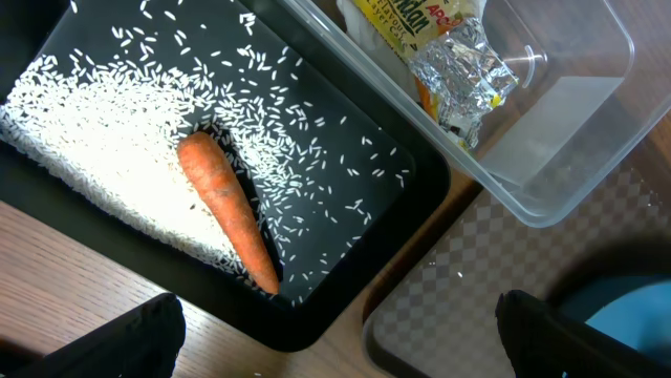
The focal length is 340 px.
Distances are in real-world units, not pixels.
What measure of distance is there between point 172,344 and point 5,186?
19.9 centimetres

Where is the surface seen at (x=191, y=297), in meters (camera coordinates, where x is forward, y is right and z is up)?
(0.242, -0.105, -0.077)

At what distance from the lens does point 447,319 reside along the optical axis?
32.1 cm

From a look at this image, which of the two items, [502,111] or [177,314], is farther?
[502,111]

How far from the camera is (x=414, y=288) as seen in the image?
0.304m

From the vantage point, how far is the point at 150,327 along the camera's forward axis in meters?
0.083

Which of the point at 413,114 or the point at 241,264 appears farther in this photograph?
the point at 241,264

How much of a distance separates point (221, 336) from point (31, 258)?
0.154 meters

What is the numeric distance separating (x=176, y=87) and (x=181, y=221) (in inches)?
3.76

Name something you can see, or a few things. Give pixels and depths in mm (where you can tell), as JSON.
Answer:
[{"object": "orange carrot", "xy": [225, 211], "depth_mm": 233}, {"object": "black tray", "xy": [346, 211], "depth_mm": 273}, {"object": "crumpled wrapper", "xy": [451, 53], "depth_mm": 215}, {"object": "clear tub", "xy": [587, 138]}]

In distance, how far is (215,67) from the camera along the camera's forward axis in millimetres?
227

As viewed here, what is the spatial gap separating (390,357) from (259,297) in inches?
5.57

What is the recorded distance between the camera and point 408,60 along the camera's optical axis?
8.85 inches

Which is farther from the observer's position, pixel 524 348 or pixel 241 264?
pixel 241 264

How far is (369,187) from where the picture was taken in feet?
0.886

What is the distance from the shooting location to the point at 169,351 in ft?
0.300

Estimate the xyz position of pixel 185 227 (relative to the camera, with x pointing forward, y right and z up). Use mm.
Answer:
(254, -115, -28)

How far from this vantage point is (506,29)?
0.248 metres
